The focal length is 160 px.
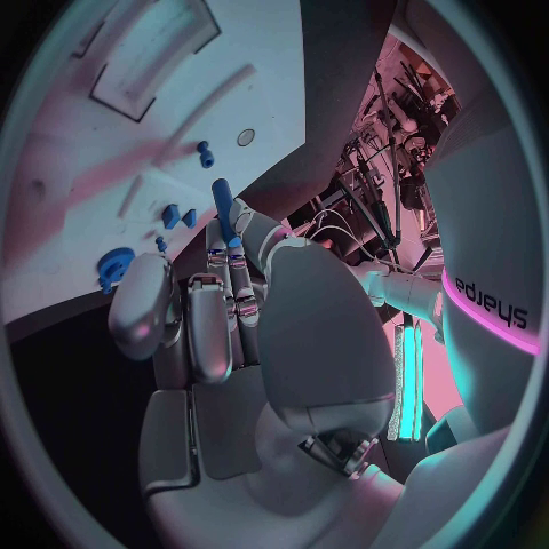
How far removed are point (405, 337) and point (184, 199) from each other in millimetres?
805

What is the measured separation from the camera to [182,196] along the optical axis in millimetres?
167

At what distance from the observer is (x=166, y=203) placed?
0.16 meters

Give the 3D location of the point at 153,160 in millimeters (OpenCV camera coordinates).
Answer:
(-107, -83, 103)

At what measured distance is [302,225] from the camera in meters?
1.62

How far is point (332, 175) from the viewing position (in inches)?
19.37

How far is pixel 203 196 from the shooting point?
196 mm

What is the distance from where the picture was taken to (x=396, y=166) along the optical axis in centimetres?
43.7

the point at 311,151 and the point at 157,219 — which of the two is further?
the point at 311,151

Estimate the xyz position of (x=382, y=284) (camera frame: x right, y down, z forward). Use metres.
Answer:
(0.340, 0.026, 0.400)

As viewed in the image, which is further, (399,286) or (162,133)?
(399,286)

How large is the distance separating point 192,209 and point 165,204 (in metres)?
0.05

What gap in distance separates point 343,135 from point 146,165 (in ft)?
1.18

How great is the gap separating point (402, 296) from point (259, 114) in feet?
1.58

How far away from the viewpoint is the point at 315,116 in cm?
17.9

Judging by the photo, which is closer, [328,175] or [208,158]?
[208,158]

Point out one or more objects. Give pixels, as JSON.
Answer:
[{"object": "blue peg", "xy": [222, 206]}]

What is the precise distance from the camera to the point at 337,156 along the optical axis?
0.36 meters
